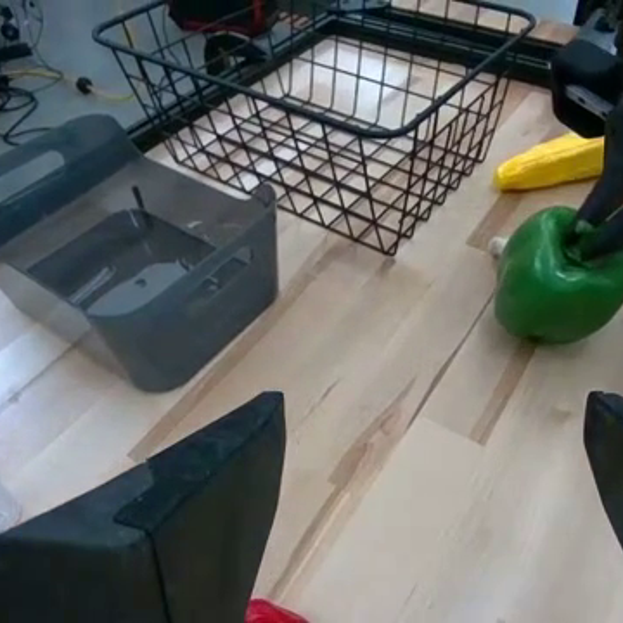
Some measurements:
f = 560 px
Sorting detections by x descending, would the yellow squash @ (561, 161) come before or after an object sitting exactly at the image centre?
Before
In a list sorted by increasing x-coordinate, would an object exactly at the image centre come before or after the yellow squash?
Before
